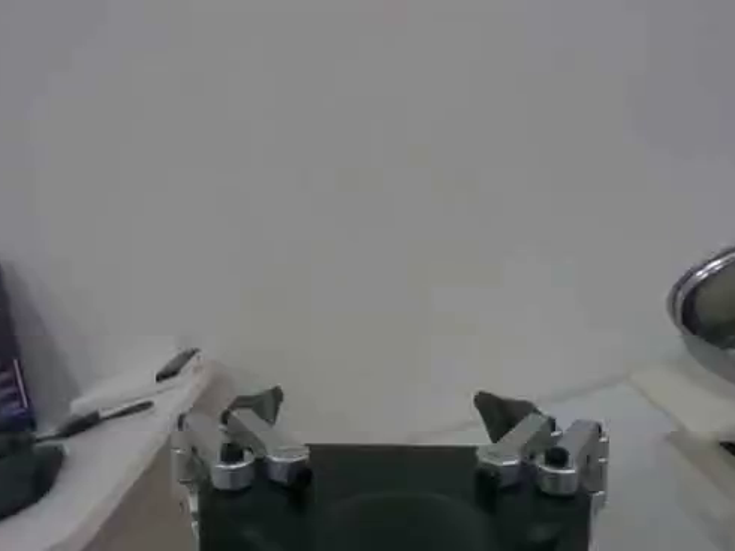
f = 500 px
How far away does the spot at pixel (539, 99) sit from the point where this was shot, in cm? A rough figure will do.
I'd say 61 cm.
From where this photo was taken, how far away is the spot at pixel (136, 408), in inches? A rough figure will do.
24 in from the camera.
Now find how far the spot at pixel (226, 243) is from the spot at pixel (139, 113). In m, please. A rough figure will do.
Straight line: 0.20 m.
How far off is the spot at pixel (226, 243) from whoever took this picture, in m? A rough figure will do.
Around 0.68 m.
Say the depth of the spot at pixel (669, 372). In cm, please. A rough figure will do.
34 cm.
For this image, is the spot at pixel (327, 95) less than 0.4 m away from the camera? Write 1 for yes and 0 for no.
0
